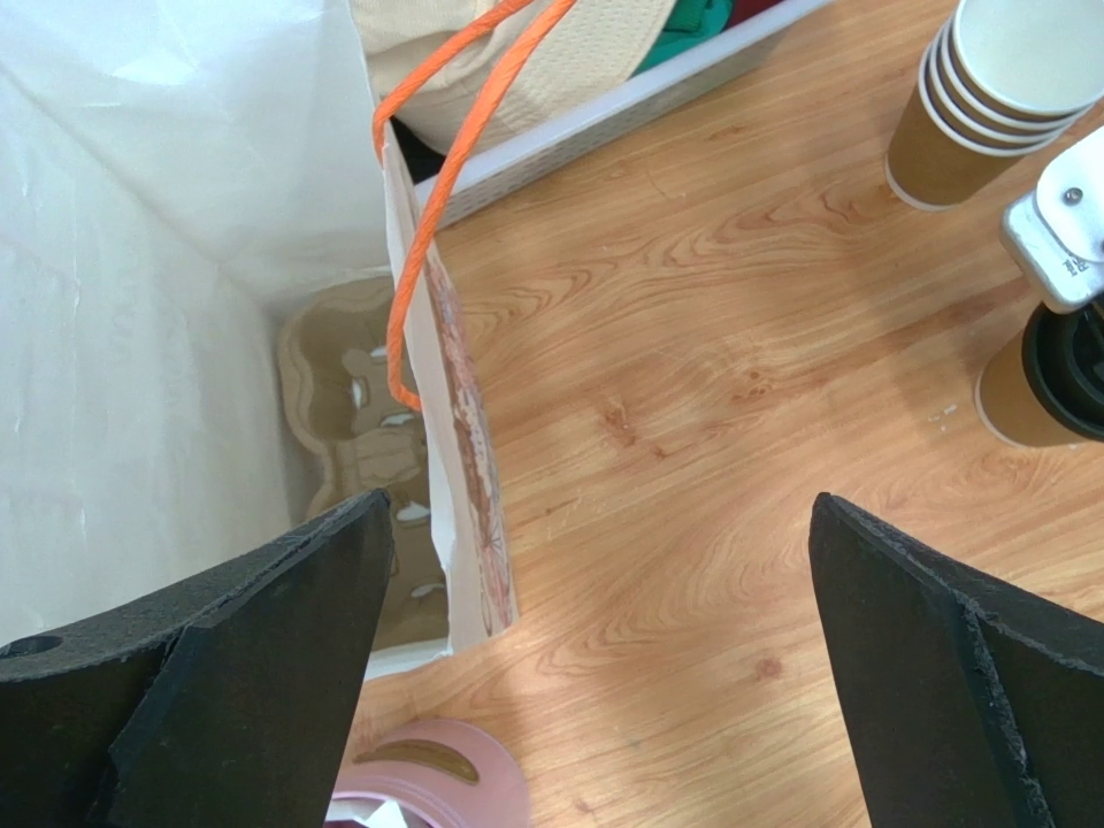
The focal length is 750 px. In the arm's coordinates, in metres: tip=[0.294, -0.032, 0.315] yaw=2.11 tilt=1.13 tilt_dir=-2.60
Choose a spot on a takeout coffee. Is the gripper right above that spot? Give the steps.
Takeout coffee: at (1058, 390)
Going straight down, the gripper lands at: (606, 580)
Error right in the image: about 0.228 m
Error up in the image: about 0.092 m
Image right, in the arm's axes = (cos(yaw), sin(yaw)) = (cos(2.11), sin(2.11)) = (-0.513, 0.858)
Image up, in the arm's axes = (-sin(yaw), cos(yaw)) = (-0.858, -0.513)
Move = error right * image right + error up * image up = 0.228 * (-0.513, 0.858) + 0.092 * (-0.858, -0.513) = (-0.196, 0.148) m
Target = tip + move = (0.294, -0.032) + (-0.196, 0.148) = (0.098, 0.116) m
Length of the move = sqrt((-0.196)^2 + 0.148^2) = 0.246 m
Lined up (within 0.02 m)? 0.246 >= 0.02, so no
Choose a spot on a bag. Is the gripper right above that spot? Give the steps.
Bag: at (115, 208)
Going straight down, the gripper lands at: (606, 580)
Error right in the image: about -0.188 m
Error up in the image: about 0.129 m
Image right, in the arm's axes = (cos(yaw), sin(yaw)) = (cos(2.11), sin(2.11)) = (-0.513, 0.858)
Image up, in the arm's axes = (-sin(yaw), cos(yaw)) = (-0.858, -0.513)
Move = error right * image right + error up * image up = -0.188 * (-0.513, 0.858) + 0.129 * (-0.858, -0.513) = (-0.014, -0.227) m
Target = tip + move = (0.294, -0.032) + (-0.014, -0.227) = (0.280, -0.259) m
Length of the move = sqrt((-0.014)^2 + (-0.227)^2) = 0.227 m
Lined up (within 0.02 m)? 0.227 >= 0.02, so no
